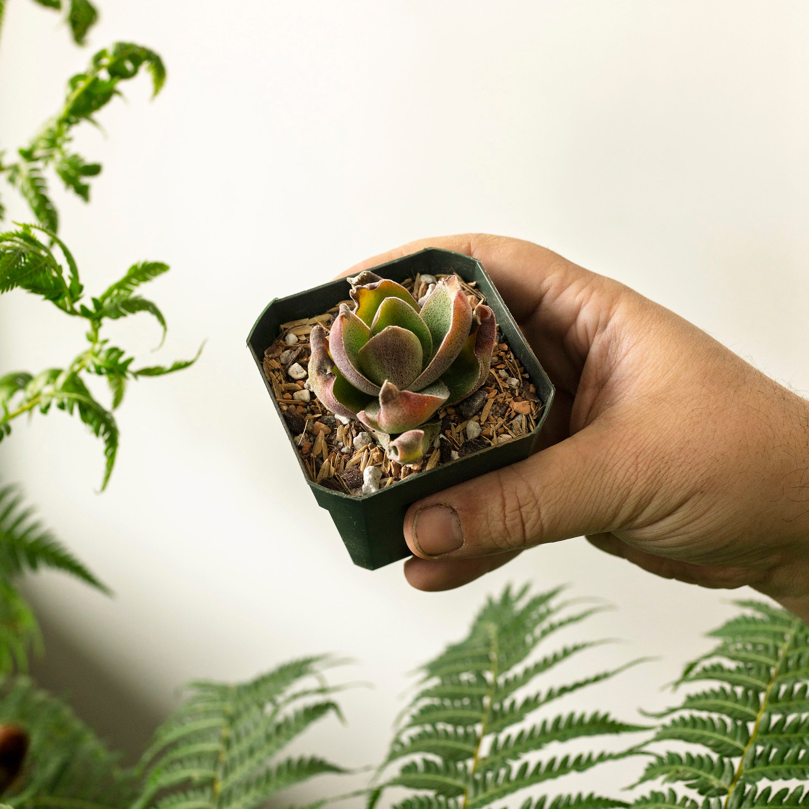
If you measured from the camera, how much farther would the spot at x=614, y=314 be than the pink-edged leaf @ x=445, y=328? I need it in cm.

Roughly 7.1 centimetres farther from the camera.

If you measured from the camera, how much farther would the spot at x=690, y=337 be than the hexagonal nursery pot @ x=393, y=501? I need it in cm.

Roughly 4.8 centimetres farther from the camera.

How far is the succulent plant from where the picture was taken? I need it in cm.

Depth: 25.8 centimetres.

what is distance of the spot at x=621, y=478 to the camera
I need it in cm.

I'd estimate 29.8 centimetres.

Find the depth of the potted succulent. I need it in cm.

25.5 centimetres or so.

Tell me the distance between the camera and the spot at x=524, y=467. I need it in cm.

Estimated at 28.8 centimetres.

